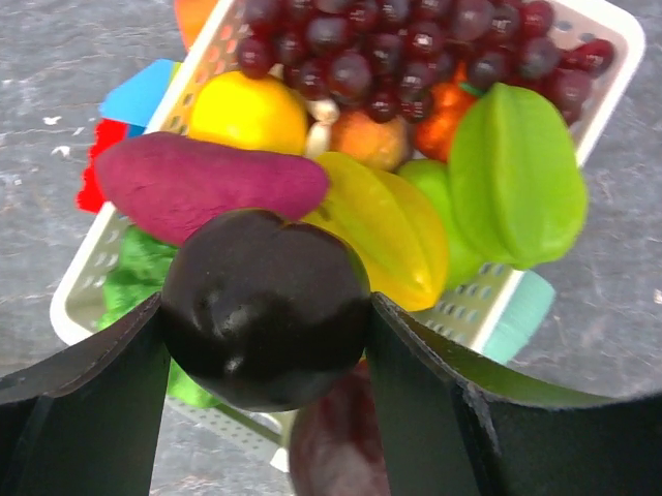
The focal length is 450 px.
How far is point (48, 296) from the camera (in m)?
0.326
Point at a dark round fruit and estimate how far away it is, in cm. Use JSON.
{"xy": [265, 293], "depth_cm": 11.5}
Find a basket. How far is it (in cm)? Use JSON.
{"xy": [463, 315], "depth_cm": 25.2}
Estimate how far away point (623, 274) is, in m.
0.308
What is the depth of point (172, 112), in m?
0.244
